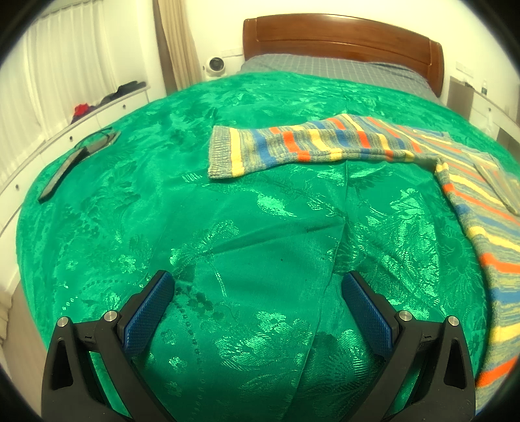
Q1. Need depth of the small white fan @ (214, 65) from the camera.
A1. It's 156.3 centimetres away.

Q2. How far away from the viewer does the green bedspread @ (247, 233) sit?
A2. 11.3 centimetres, roughly.

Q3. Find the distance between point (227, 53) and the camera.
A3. Its depth is about 156.8 centimetres.

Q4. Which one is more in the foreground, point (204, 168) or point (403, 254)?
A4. The closer one is point (403, 254).

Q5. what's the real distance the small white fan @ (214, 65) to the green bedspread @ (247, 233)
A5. Just about 214.2 centimetres.

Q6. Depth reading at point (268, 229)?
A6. The camera is 11.4 centimetres from point (268, 229).

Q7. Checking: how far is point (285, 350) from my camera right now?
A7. About 7.0 centimetres from the camera.

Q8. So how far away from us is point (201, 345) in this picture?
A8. It's 7.2 centimetres away.

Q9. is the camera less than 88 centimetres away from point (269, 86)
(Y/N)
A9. Y

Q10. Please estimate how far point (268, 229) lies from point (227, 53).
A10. Around 226.4 centimetres.

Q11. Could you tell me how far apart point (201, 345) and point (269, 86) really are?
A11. About 58.4 centimetres.

